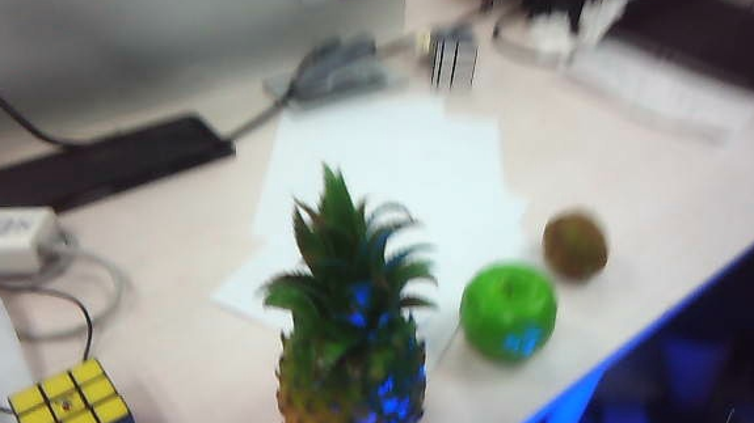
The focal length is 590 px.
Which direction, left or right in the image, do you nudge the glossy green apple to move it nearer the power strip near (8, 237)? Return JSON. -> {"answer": "left"}
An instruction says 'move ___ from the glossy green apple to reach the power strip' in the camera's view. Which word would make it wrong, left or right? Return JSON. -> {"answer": "right"}
